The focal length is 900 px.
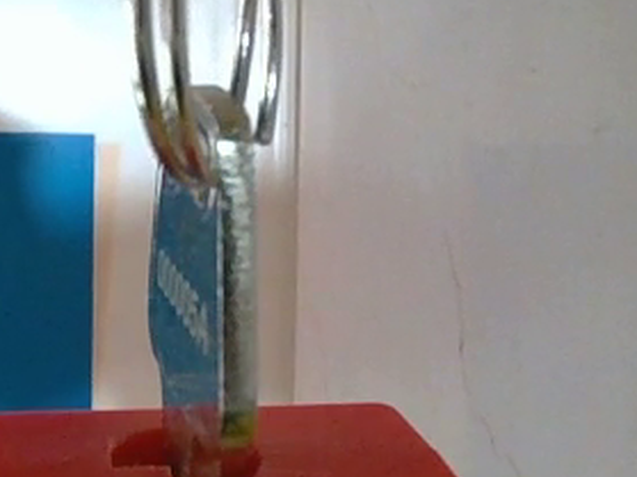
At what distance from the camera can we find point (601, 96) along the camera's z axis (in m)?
0.271

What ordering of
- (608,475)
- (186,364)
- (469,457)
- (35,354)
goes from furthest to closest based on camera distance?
(35,354), (469,457), (608,475), (186,364)

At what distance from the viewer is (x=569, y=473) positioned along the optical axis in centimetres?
28.2

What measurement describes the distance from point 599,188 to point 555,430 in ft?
0.250

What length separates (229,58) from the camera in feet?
1.881

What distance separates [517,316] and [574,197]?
0.164 ft

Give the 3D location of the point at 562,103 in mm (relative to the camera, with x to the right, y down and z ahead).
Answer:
(73, -41, 290)

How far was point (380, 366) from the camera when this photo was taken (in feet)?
1.418

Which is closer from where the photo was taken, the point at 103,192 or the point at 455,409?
the point at 455,409

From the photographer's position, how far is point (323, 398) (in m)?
0.518

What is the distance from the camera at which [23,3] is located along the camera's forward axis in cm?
54.1

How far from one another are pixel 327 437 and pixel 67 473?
0.066ft

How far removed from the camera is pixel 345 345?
0.479 m

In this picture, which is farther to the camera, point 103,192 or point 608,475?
point 103,192

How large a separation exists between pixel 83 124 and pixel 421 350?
27.7 centimetres

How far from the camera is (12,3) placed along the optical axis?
540 mm

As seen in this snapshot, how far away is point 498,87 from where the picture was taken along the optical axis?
32.9 cm

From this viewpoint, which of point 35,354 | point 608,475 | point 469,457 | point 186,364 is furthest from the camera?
point 35,354

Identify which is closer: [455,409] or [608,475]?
[608,475]

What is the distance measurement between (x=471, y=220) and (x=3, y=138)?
320 millimetres

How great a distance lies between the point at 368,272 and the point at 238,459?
38.7cm

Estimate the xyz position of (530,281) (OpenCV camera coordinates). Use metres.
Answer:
(0.068, 0.014, 0.307)

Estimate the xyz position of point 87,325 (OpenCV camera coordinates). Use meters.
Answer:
(-0.145, 0.055, 0.550)
